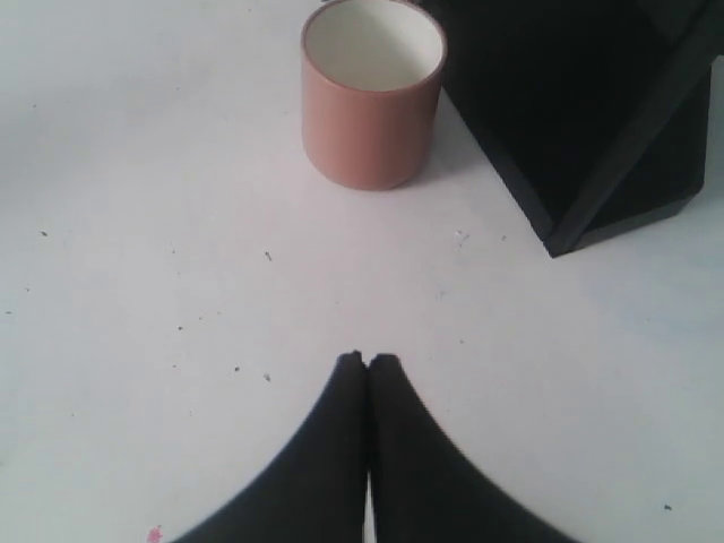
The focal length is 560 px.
From where the camera sits, does pixel x=18, y=82 lie nearer than the table at x=136, y=226?
=> No
From where the camera sits, does pixel x=210, y=197 lie nearer than pixel x=567, y=377?
=> No
Estimate, in the real 3D scene, the distance from the table at x=136, y=226 to pixel x=410, y=77. (in cm) A rough figure will do. Don't use digits.
=> Nineteen centimetres
